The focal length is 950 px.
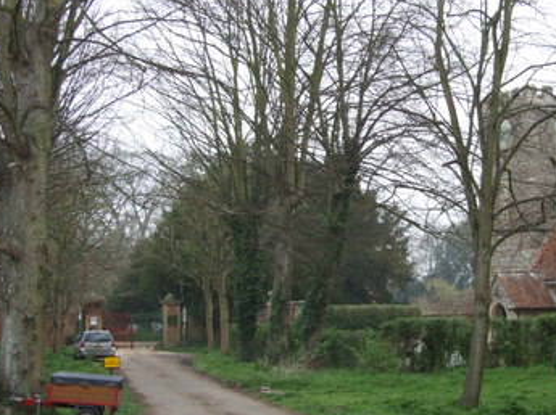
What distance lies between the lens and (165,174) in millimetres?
25945

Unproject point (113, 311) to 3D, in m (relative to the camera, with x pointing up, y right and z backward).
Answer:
(-8.13, -12.76, -75.21)

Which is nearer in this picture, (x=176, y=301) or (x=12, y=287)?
(x=12, y=287)

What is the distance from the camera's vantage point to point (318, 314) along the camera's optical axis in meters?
34.3

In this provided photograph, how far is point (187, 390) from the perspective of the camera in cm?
2964

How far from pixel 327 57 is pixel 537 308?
25.5 m

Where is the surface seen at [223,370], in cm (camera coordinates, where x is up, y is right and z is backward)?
(-624, -208, -3634)

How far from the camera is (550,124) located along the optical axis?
22.1m

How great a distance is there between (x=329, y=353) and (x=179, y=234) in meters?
25.7

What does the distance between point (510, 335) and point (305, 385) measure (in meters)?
8.00

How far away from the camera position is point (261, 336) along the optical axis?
41253mm

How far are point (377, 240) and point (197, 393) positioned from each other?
2888cm

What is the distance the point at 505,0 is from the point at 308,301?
1680cm

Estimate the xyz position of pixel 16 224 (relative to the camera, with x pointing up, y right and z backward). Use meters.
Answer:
(-0.34, -5.07, -19.03)

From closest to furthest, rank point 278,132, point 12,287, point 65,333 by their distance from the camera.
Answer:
point 12,287
point 278,132
point 65,333

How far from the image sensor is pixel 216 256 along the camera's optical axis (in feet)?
171

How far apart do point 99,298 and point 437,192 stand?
5132 cm

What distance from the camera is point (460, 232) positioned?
23338mm

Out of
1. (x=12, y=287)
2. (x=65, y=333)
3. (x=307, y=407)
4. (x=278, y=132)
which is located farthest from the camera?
(x=65, y=333)

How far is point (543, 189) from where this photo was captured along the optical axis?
23.5 m

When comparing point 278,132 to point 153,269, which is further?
point 153,269

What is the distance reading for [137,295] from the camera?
73183mm

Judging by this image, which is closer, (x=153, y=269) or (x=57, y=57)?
(x=57, y=57)
